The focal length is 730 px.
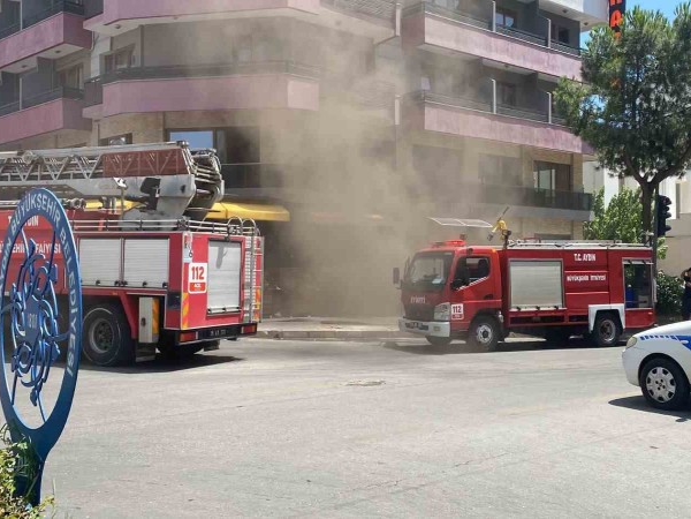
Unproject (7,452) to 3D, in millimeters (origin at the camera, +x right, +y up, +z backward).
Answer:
(-1484, -848, -3286)

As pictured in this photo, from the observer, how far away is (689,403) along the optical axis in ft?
24.8

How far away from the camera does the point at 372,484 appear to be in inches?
185

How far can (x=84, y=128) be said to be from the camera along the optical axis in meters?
21.6

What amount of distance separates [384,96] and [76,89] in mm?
9064

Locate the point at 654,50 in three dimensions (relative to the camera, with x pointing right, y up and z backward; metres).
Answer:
(7.68, 5.19, -17.77)

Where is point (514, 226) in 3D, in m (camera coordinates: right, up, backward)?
(5.54, 1.08, -23.74)

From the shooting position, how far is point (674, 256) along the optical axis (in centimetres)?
3277

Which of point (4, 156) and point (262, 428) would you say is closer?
point (262, 428)

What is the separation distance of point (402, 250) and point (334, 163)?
10.0ft

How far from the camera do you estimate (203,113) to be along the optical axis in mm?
19378

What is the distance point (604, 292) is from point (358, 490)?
11.1 m

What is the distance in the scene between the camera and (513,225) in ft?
77.7

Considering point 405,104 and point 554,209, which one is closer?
point 405,104

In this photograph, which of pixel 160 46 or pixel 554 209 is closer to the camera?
pixel 160 46

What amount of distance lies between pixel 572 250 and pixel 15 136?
58.7 feet

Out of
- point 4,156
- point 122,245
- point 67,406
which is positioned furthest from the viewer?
point 4,156

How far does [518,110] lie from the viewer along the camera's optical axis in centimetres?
2363

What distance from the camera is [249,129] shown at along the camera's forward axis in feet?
63.6

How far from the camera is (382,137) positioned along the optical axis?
20020 millimetres

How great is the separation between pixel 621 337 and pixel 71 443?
12.4m

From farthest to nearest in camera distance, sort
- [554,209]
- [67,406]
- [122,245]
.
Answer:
[554,209] > [122,245] > [67,406]

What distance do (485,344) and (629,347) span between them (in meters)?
5.69
